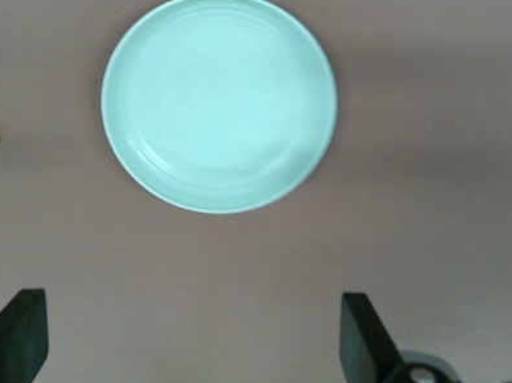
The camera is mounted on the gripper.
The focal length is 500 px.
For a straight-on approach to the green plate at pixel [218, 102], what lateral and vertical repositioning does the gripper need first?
Right 0.002 m and up 0.044 m.
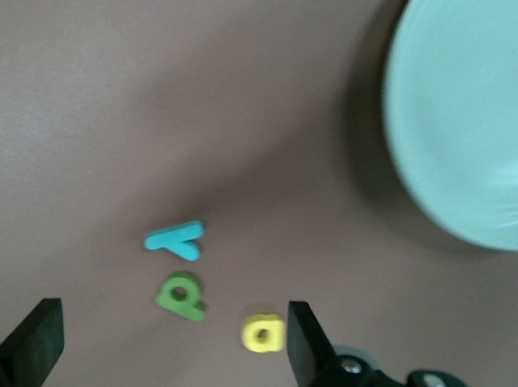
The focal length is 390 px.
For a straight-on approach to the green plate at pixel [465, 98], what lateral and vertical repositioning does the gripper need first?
Right 0.169 m and up 0.095 m.
